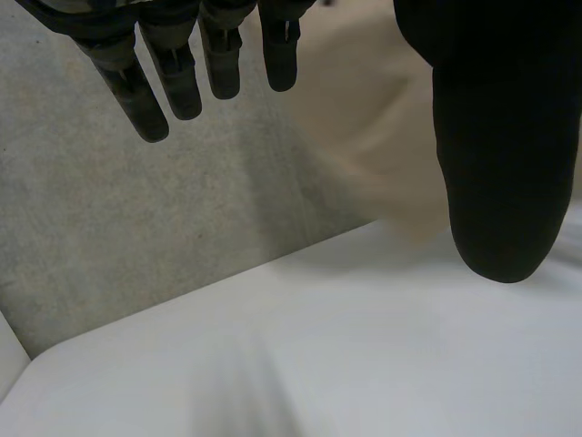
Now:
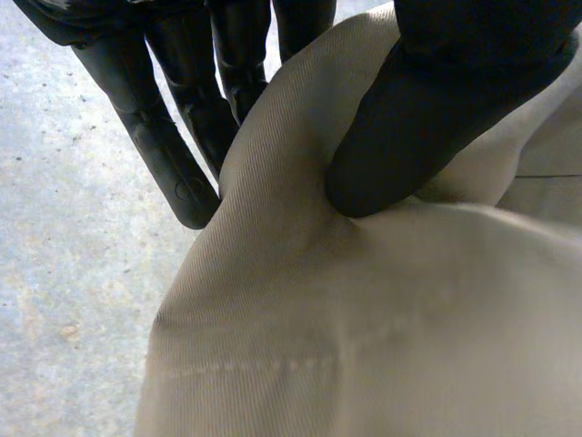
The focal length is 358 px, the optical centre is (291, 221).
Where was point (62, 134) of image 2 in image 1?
out of view
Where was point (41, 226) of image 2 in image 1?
out of view
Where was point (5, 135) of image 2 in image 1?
out of view
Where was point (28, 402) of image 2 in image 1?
[90, 149]
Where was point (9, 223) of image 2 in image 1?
out of view
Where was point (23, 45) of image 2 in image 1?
out of view
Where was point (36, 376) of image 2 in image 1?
[91, 124]
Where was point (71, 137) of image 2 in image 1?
out of view
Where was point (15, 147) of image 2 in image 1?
out of view
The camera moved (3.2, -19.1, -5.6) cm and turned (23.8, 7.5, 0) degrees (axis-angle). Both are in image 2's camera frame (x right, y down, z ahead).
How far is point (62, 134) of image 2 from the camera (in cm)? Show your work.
Match in image 1: out of view, so can't triangulate
Estimated depth ≈ 70.3 cm
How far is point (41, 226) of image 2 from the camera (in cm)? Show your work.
Match in image 1: out of view, so can't triangulate
Estimated depth ≈ 66.1 cm
